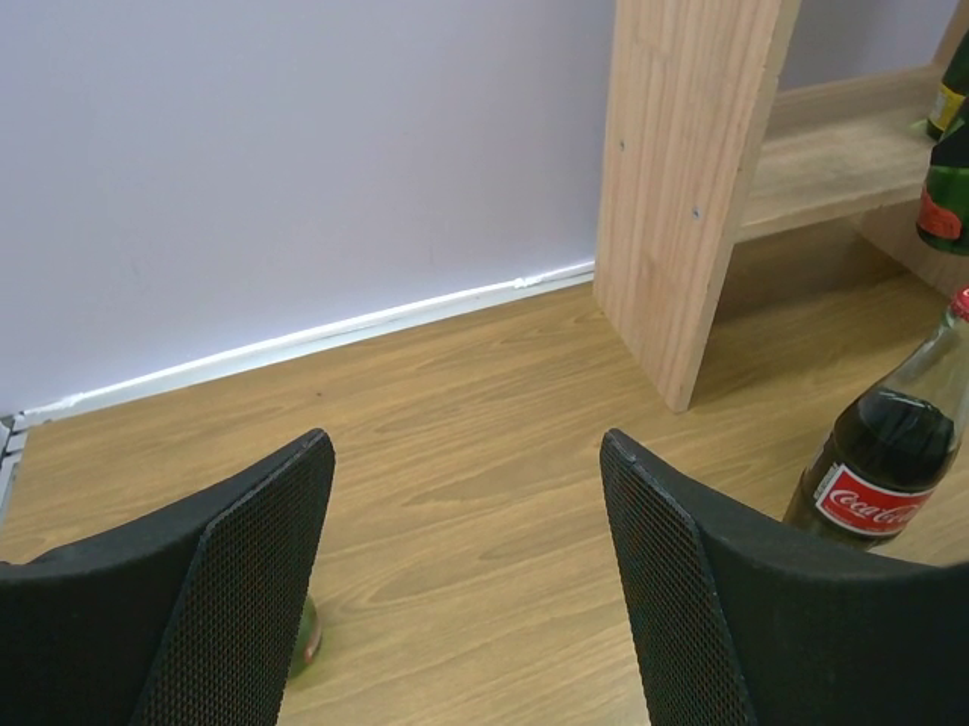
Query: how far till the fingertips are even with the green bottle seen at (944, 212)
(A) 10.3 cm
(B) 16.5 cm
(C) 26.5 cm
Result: C
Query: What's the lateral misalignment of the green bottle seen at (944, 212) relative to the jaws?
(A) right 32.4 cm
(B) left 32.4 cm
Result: A
